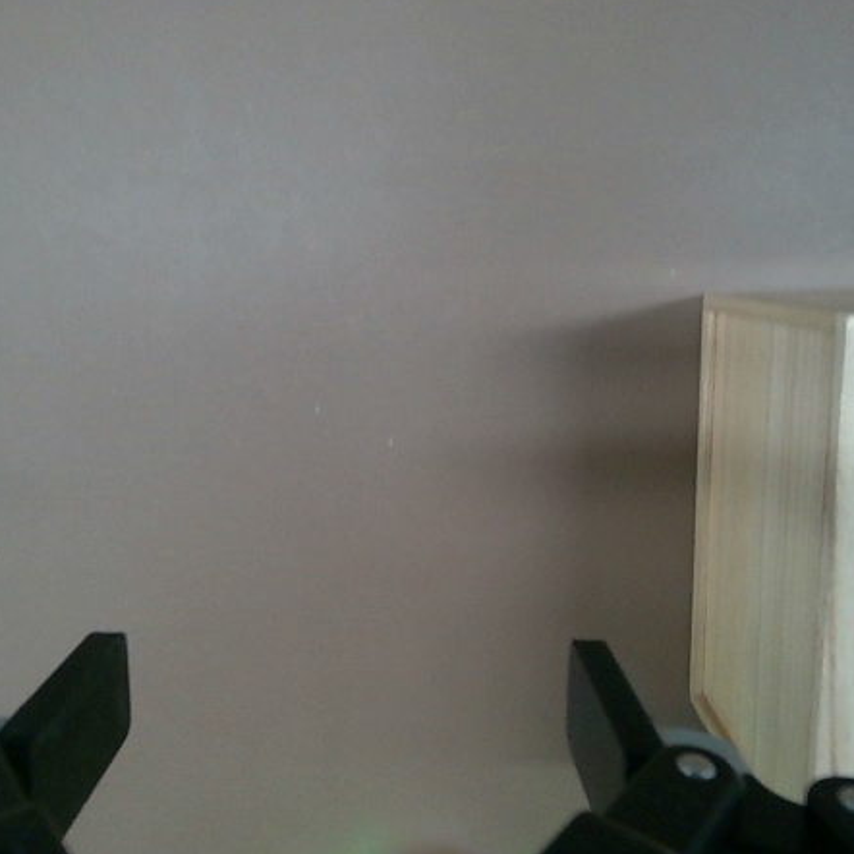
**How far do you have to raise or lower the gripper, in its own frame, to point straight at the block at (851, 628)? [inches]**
down 3.2 inches

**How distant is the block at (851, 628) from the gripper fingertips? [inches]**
approx. 14.0 inches

